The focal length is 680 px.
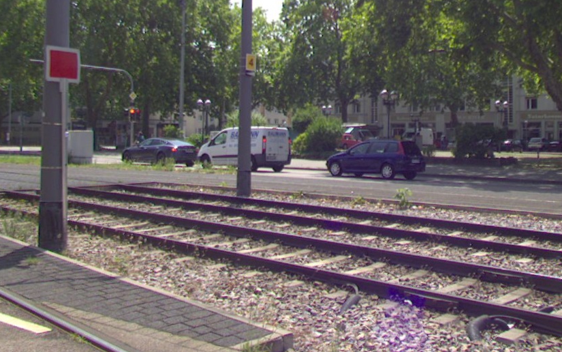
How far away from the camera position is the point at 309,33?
74624 mm

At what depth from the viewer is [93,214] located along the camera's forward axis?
43.3 ft

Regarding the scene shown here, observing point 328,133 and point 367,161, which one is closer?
point 367,161

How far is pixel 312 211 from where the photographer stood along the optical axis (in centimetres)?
1370

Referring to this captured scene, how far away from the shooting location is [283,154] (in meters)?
29.8

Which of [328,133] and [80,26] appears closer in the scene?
[328,133]

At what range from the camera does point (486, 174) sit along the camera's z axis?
88.8 ft

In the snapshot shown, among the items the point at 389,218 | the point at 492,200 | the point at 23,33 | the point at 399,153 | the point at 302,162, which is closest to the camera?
the point at 389,218

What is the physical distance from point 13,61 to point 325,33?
3150cm

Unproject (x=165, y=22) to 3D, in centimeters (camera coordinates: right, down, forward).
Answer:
(-1151, -1492, 6778)

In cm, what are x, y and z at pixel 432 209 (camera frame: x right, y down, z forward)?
(310, 65, 1387)

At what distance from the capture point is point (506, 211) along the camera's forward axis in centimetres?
1296

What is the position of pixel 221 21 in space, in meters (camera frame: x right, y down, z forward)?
(-6.05, -15.12, 67.98)

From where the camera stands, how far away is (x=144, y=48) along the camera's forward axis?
7208cm

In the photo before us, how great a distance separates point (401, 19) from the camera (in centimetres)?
3309

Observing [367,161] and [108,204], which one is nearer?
[108,204]

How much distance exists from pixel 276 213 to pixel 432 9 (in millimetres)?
24766

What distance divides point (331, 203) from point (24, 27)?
54.7 meters

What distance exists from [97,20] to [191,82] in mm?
14715

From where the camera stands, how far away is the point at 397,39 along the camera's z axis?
1285 inches

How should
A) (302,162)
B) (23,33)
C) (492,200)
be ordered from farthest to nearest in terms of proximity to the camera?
1. (23,33)
2. (302,162)
3. (492,200)

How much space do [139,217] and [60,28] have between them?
155 feet

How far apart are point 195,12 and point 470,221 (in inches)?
2232
